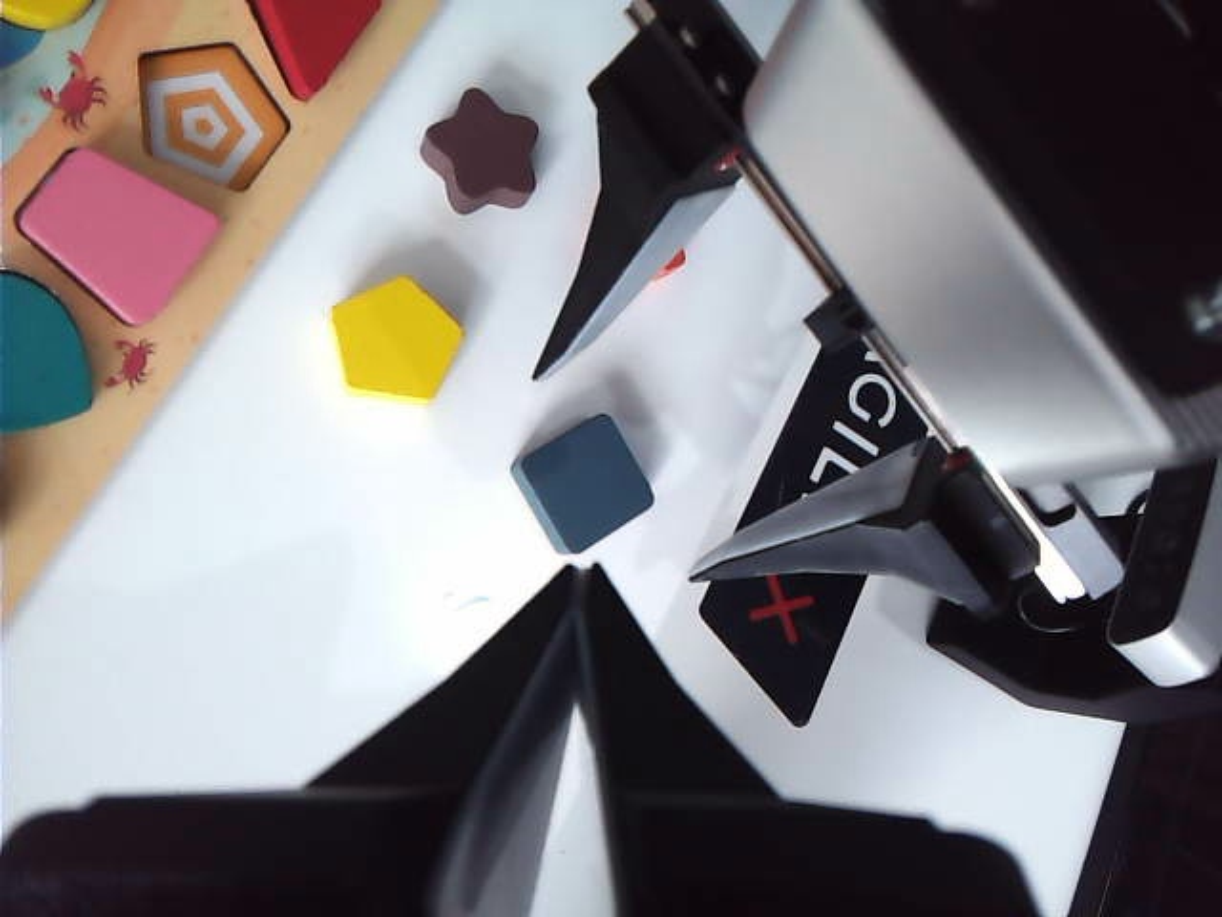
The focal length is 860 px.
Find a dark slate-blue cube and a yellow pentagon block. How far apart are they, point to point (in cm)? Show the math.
Dark slate-blue cube: pixel (583, 482), depth ~ 27.7 cm
Yellow pentagon block: pixel (396, 339), depth ~ 25.8 cm
Difference across the image ~ 7.0 cm
Depth difference = 27.7 - 25.8 = 1.9 cm
Straight-line distance = sqrt(difference across the image**2 + depth difference**2) = sqrt(7.0**2 + 1.9**2) = 7.3 cm
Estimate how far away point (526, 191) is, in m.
0.28
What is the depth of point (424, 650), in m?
0.26
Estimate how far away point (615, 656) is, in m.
0.09
